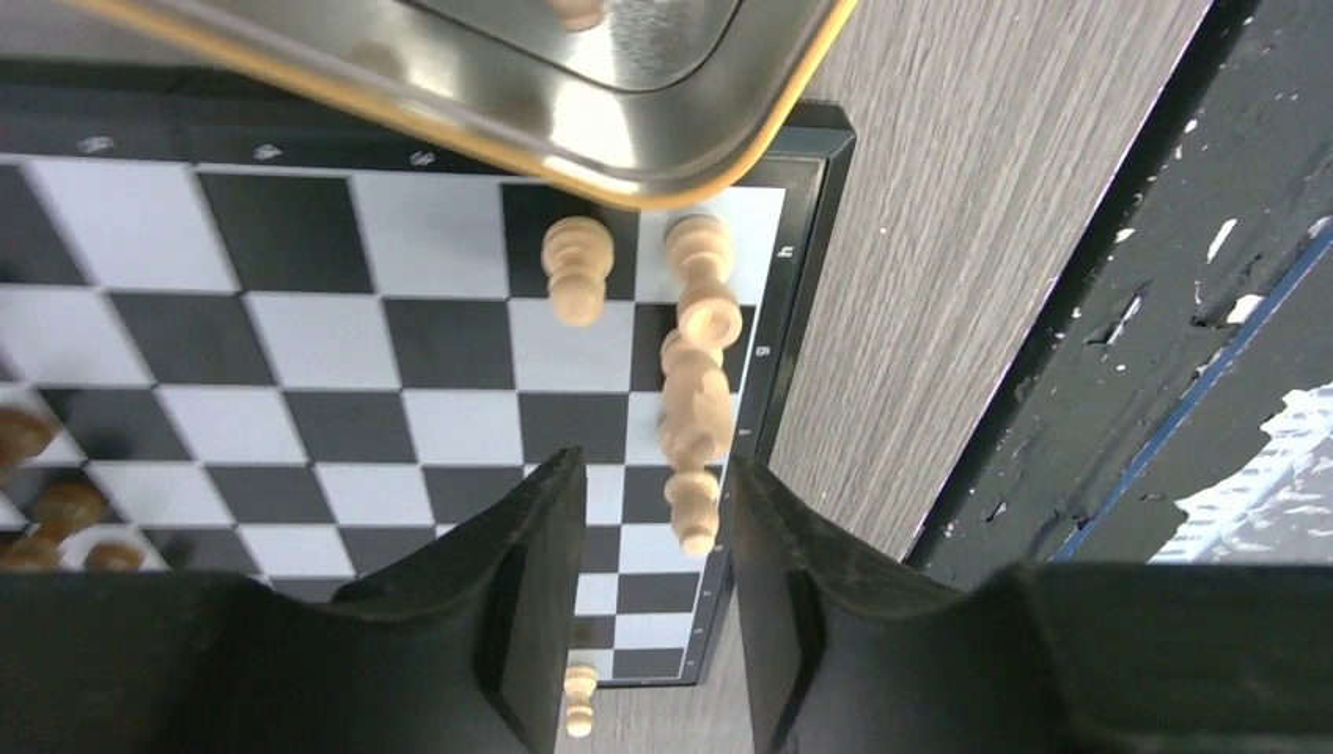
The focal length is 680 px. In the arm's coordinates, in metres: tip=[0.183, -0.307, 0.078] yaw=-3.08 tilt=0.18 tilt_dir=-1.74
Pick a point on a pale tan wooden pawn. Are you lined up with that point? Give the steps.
Pale tan wooden pawn: pixel (576, 244)
Going straight down, the gripper lands at: (647, 342)
Gap right in the image ≈ -0.015 m
Gap up in the image ≈ 0.035 m
Image right, in the arm's axes = (cos(yaw), sin(yaw)) = (cos(-3.08), sin(-3.08)) = (-0.998, -0.062)
Image up, in the arm's axes = (-sin(yaw), cos(yaw)) = (0.062, -0.998)
Move = gap right * image right + gap up * image up = -0.015 * (-0.998, -0.062) + 0.035 * (0.062, -0.998) = (0.017, -0.034) m
New position = tip + move = (0.183, -0.307) + (0.017, -0.034) = (0.200, -0.341) m
Distance to move = sqrt(0.017^2 + (-0.034)^2) = 0.038 m
Lined up (within 0.02 m)? 0.038 >= 0.02, so no
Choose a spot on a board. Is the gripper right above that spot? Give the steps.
Board: pixel (307, 373)
Going straight down, the gripper lands at: (647, 342)
Gap right in the image ≈ -0.092 m
Gap up in the image ≈ -0.006 m
Image right, in the arm's axes = (cos(yaw), sin(yaw)) = (cos(-3.08), sin(-3.08)) = (-0.998, -0.062)
Image up, in the arm's axes = (-sin(yaw), cos(yaw)) = (0.062, -0.998)
Move = gap right * image right + gap up * image up = -0.092 * (-0.998, -0.062) + (-0.006) * (0.062, -0.998) = (0.091, 0.012) m
New position = tip + move = (0.183, -0.307) + (0.091, 0.012) = (0.274, -0.295) m
Distance to move = sqrt(0.091^2 + 0.012^2) = 0.092 m
Lined up (within 0.02 m)? 0.092 >= 0.02, so no
